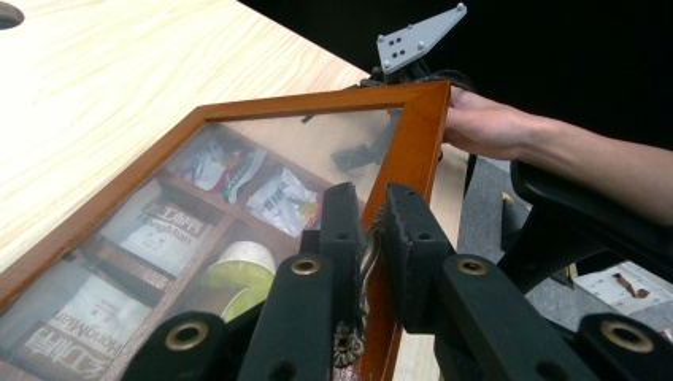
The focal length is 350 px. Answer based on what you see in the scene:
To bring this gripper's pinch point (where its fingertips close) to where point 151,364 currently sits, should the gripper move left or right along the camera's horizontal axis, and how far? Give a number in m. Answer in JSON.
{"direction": "left", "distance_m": 0.038}

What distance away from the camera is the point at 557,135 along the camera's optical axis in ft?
1.141

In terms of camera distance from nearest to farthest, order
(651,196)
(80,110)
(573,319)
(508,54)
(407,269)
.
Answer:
(407,269)
(80,110)
(651,196)
(508,54)
(573,319)

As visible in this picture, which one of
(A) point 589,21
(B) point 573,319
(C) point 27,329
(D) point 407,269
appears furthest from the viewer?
(B) point 573,319

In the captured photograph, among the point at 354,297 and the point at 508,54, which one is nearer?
the point at 354,297

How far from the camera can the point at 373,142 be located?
0.656 feet

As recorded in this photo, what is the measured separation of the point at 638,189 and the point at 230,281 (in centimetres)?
41.9

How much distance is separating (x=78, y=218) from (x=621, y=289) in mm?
1782

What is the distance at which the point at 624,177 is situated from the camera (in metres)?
0.358

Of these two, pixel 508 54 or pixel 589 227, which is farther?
pixel 508 54

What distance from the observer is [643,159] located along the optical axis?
35.6 centimetres

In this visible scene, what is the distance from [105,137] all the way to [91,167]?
3.4cm

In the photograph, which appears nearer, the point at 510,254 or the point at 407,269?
the point at 407,269

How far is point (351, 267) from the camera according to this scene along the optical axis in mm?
80

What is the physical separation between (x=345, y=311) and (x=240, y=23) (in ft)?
1.594

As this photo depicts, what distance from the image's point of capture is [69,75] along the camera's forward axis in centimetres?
31.9

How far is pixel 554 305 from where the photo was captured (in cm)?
132.5

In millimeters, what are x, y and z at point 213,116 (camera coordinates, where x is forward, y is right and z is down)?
(277, -99, -60)

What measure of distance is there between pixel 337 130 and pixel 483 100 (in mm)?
205

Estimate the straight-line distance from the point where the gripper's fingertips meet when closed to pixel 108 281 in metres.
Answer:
0.152

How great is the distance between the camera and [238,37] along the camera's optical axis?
450 millimetres

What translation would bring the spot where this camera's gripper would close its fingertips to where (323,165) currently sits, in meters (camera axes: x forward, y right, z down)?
(0.089, -0.018, -0.022)

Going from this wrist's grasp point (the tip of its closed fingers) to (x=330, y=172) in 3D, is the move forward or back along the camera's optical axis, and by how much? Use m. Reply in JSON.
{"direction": "forward", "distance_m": 0.082}

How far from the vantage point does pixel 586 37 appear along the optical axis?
0.497 m

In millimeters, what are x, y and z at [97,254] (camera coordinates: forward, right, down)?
(192, -134, 36)

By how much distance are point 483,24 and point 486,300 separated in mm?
604

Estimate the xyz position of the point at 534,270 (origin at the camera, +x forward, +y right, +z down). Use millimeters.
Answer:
(479, 276, 112)
